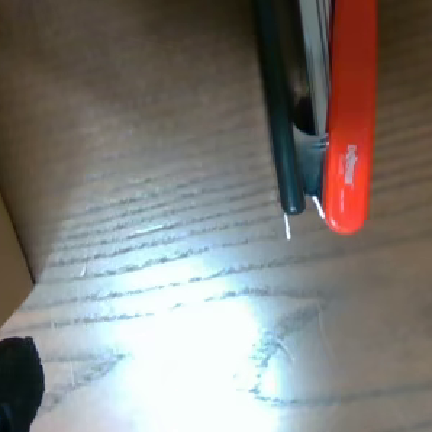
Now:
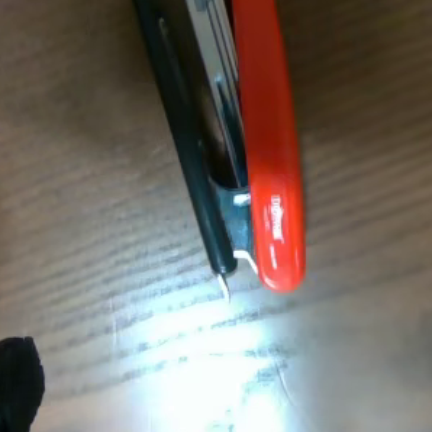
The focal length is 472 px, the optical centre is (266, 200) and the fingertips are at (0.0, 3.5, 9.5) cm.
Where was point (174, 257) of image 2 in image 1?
[237, 195]
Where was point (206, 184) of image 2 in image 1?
[289, 128]
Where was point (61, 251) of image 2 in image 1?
[132, 179]
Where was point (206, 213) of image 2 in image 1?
[285, 156]
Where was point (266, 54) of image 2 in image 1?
[363, 13]
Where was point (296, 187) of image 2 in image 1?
[369, 140]
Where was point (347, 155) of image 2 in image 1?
[410, 118]
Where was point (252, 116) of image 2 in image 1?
[344, 70]
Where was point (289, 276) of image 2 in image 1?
[352, 219]
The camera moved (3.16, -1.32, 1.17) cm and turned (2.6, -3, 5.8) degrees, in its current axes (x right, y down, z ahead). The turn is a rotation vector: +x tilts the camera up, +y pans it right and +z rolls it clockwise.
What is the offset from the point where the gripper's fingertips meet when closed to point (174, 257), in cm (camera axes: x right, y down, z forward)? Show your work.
In image 1: (237, 195)
Lens distortion: small
With the camera's turn undone = (237, 195) rotated by (-2.6, 3, -5.8) degrees = (262, 218)
Shift in x = 262 - 174 = 88 px
Pixels from centre = 262 - 266 = -4 px
Depth = (focal length * move right - pixels from centre * move ahead) / shift = (472 * 3.16 - (-4) * 1.17) / 88 = (1491.52 - (-4.68)) / 88 = 1496.2 / 88 = 17.0 cm
Right of the camera = (x - centre x) * depth / focal length = (174 - 266) * 17.0 / 472 = -3.3 cm
Down from the camera = (y - centre y) * depth / focal length = (257 - 200) * 17.0 / 472 = 2.1 cm
Offset = (right, down, depth) - fingertips = (-3.3, 2.1, 17.0) - (0.0, 3.5, 9.5) = (-3.3, -1.4, 7.5) cm
Would closing now pinch that exact spot? no
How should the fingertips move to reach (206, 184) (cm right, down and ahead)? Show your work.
In image 1: (289, 128)
Lens distortion: small
With the camera's turn undone = (289, 128) rotated by (-2.6, 3, -5.8) degrees = (307, 146)
Shift in x = 307 - 206 = 101 px
Pixels from centre = 307 - 266 = 41 px
Depth = (focal length * move right - pixels from centre * move ahead) / shift = (472 * 3.16 - 41 * 1.17) / 101 = (1491.52 - 47.97) / 101 = 1443.55 / 101 = 14.3 cm
Right of the camera = (x - centre x) * depth / focal length = (206 - 266) * 14.3 / 472 = -1.8 cm
Down from the camera = (y - centre y) * depth / focal length = (184 - 200) * 14.3 / 472 = -0.5 cm
Offset = (right, down, depth) - fingertips = (-1.8, -0.5, 14.3) - (0.0, 3.5, 9.5) = (-1.8, -4.0, 4.8) cm
Would closing now pinch that exact spot? no
